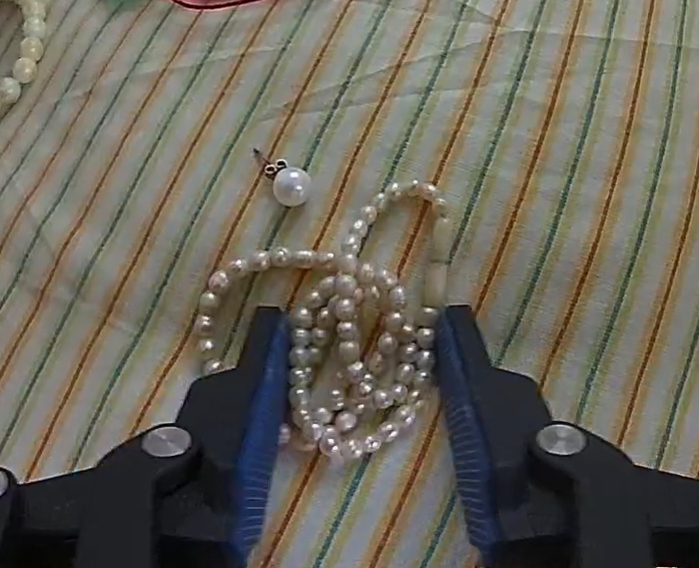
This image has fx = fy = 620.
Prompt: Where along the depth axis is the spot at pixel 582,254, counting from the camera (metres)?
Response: Around 0.121 m.

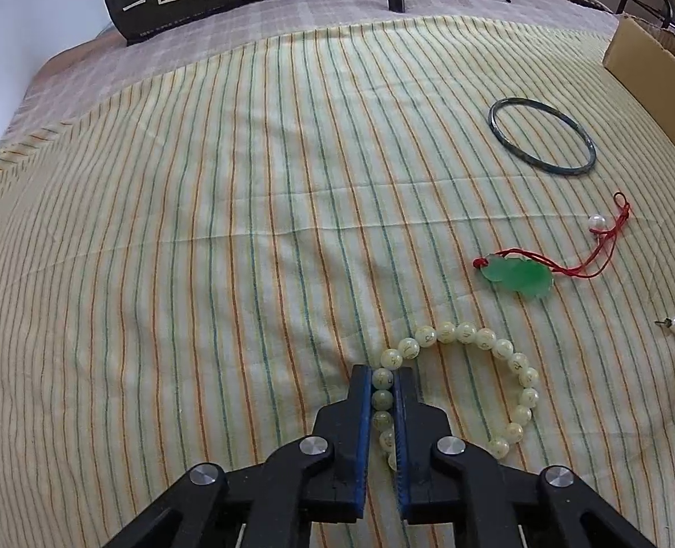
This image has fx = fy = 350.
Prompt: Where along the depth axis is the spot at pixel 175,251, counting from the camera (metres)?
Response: Around 0.144 m.

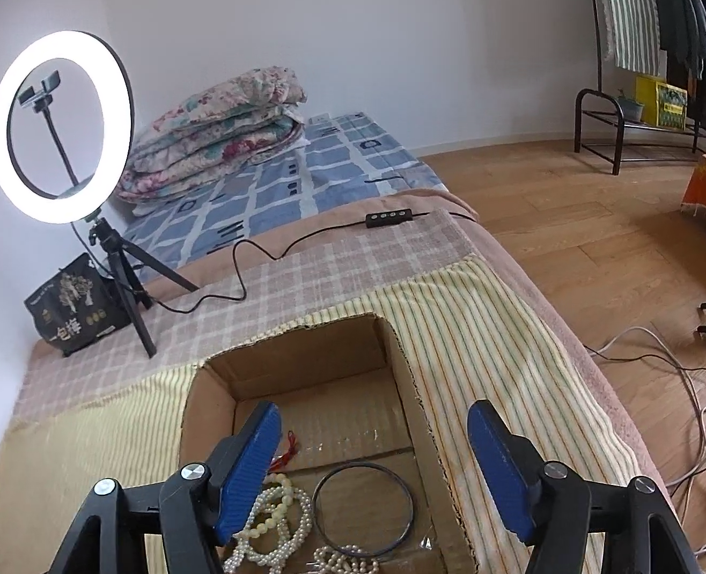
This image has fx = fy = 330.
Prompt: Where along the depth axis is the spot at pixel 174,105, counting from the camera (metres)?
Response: Around 1.197 m.

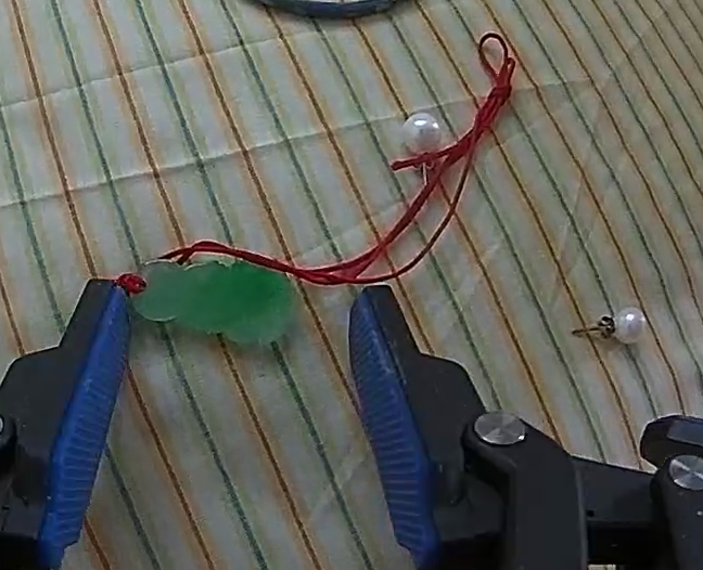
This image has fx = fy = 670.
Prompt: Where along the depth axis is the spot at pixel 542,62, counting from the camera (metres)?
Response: Around 0.160 m.

